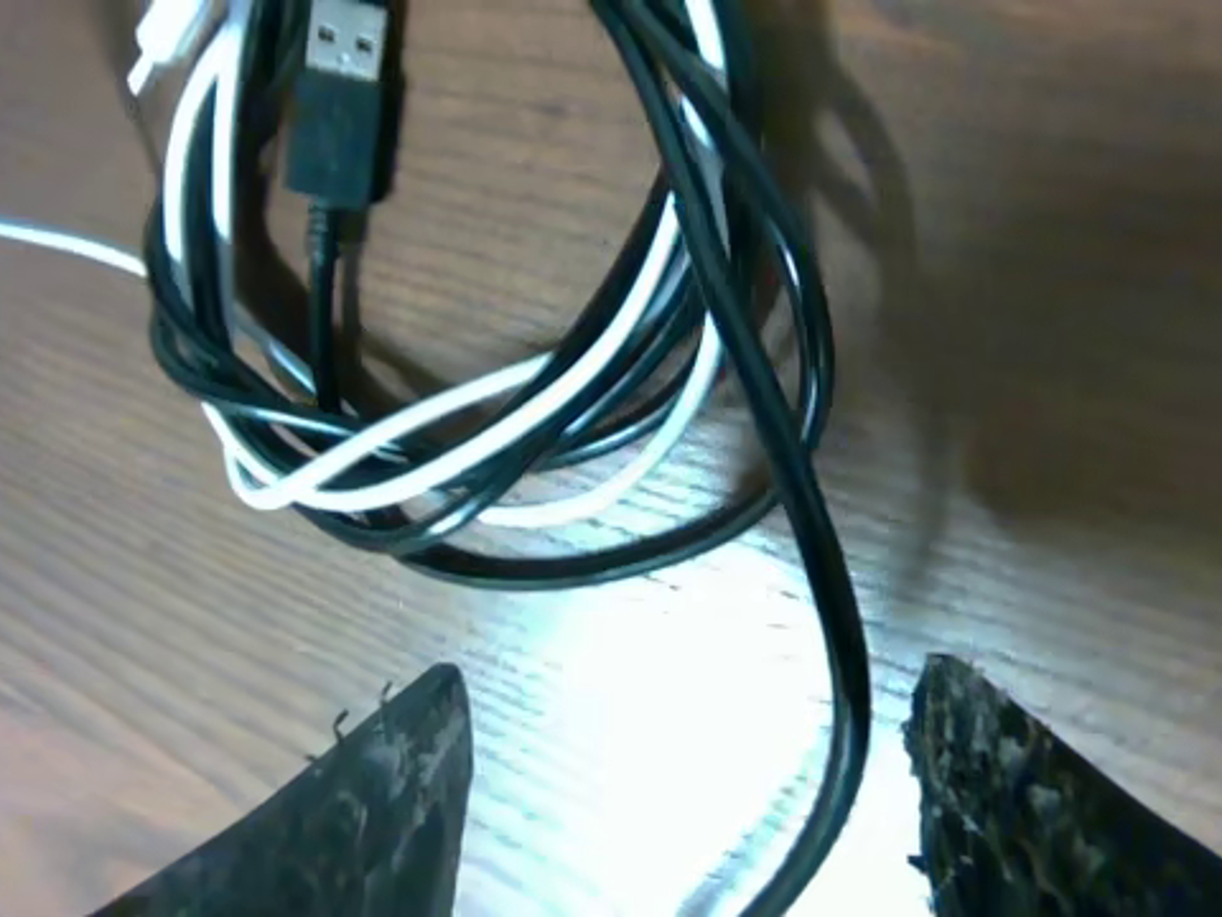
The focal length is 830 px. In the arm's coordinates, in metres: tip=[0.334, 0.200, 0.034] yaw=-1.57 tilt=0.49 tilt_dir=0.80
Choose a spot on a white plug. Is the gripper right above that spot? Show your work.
White plug: pixel (171, 47)
Spot straight below the gripper: (772, 643)
Offset right in the image ≈ -0.119 m
Offset up in the image ≈ 0.107 m
Image right, in the arm's axes = (cos(yaw), sin(yaw)) = (cos(-1.57), sin(-1.57)) = (0.001, -1.000)
Image up, in the arm's axes = (-sin(yaw), cos(yaw)) = (1.000, 0.001)
Move = offset right * image right + offset up * image up = -0.119 * (0.001, -1.000) + 0.107 * (1.000, 0.001) = (0.107, 0.119) m
Goal = tip + move = (0.334, 0.200) + (0.107, 0.119) = (0.441, 0.319) m
Distance to move = sqrt(0.107^2 + 0.119^2) = 0.160 m
Lined up (within 0.02 m)? 0.160 >= 0.02, so no
